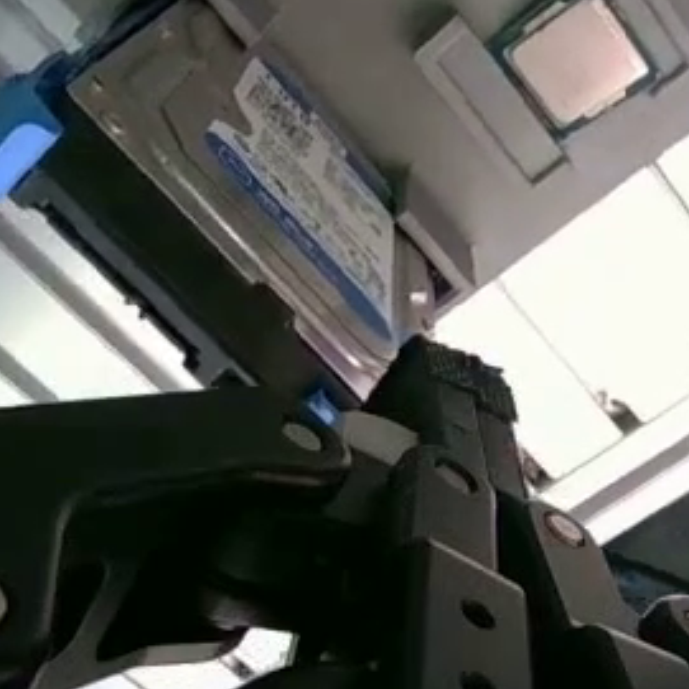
(1) What does the processor chip measure across?
Solution: 3.2 centimetres.
(2) What depth would a depth sensor at the camera report for the processor chip?
Solution: 29.0 centimetres.
